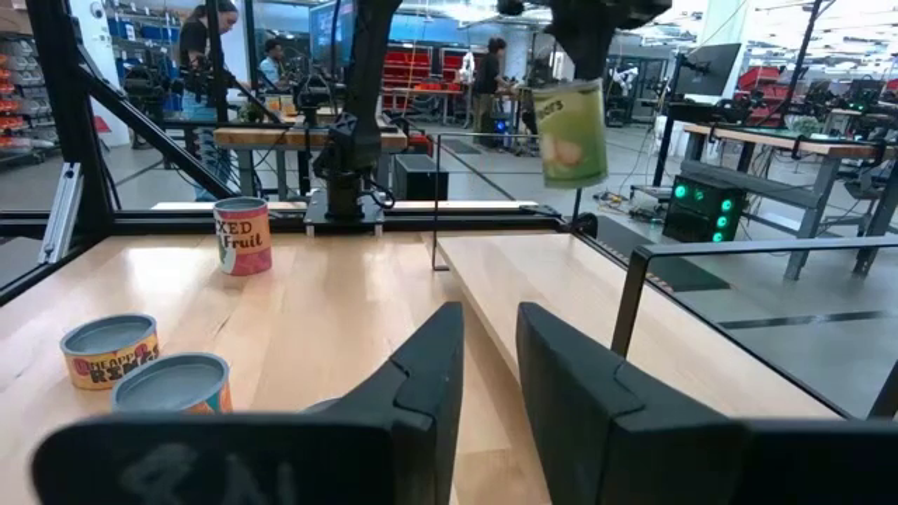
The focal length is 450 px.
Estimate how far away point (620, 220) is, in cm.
380.5
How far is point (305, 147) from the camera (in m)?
1.825
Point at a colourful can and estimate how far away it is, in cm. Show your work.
Location: (178, 385)
Endpoints: (118, 383), (228, 383)
Apparent size = 228 − 118 = 110 px
Real size ≈ 6.5 cm
Distance = focal length × real size / apparent size = 450 × 6.5 / 110 = 26.6 cm
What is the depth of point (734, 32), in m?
3.795
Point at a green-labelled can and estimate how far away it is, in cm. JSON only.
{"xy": [568, 107], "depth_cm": 45.3}
